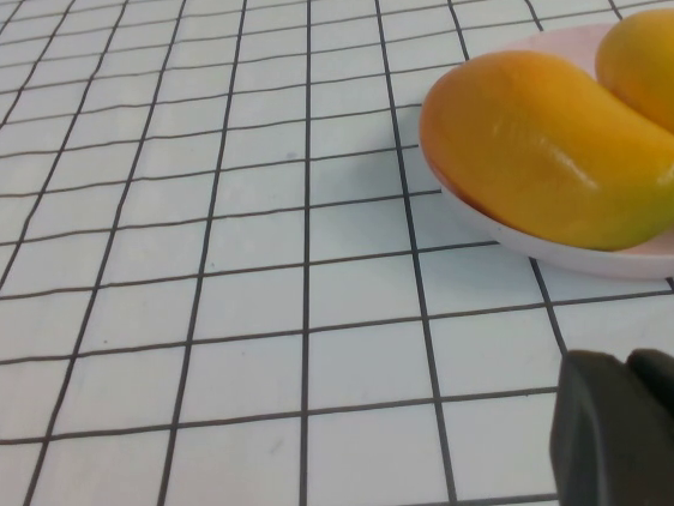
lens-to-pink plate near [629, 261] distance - 279 millimetres
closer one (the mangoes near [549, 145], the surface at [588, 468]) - the surface at [588, 468]
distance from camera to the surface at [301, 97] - 442 millimetres
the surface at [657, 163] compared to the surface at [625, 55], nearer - the surface at [657, 163]
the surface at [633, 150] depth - 266 millimetres
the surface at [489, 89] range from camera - 300 millimetres
